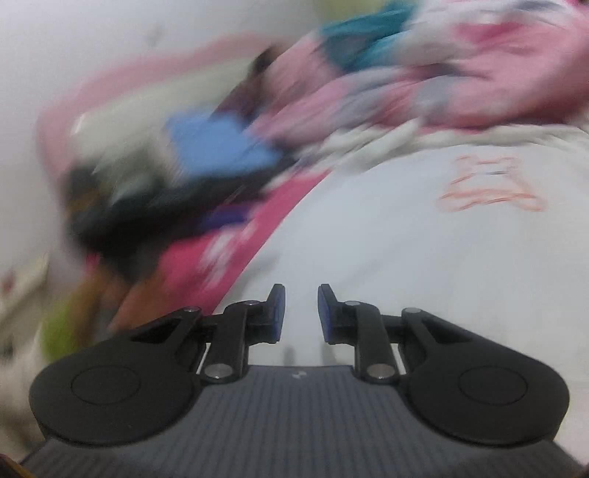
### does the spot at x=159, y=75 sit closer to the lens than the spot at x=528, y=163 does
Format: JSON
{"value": false}

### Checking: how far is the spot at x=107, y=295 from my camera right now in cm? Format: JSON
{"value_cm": 15.6}

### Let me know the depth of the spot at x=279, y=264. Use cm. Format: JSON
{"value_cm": 24.6}

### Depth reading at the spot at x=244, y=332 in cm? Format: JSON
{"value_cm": 8.0}

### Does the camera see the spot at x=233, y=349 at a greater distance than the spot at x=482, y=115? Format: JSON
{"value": false}

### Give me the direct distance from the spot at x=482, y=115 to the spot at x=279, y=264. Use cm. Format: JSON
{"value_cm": 32.2}

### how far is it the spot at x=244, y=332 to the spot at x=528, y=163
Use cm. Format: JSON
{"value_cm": 33.5}

